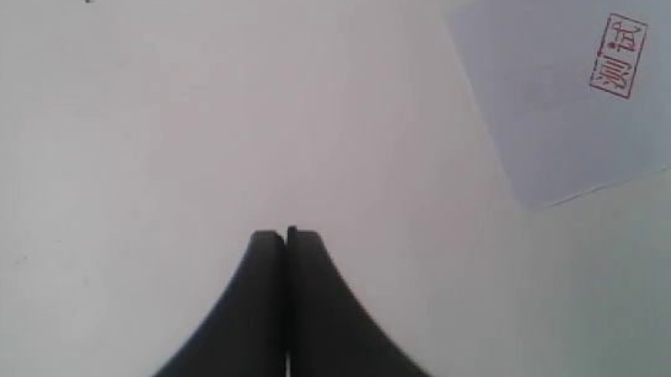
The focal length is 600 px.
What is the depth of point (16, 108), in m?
0.288
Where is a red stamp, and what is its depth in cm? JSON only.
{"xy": [619, 48], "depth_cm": 29.4}
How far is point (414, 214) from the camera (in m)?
0.279
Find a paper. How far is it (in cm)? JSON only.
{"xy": [565, 54], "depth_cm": 29.3}
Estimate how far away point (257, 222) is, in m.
0.278
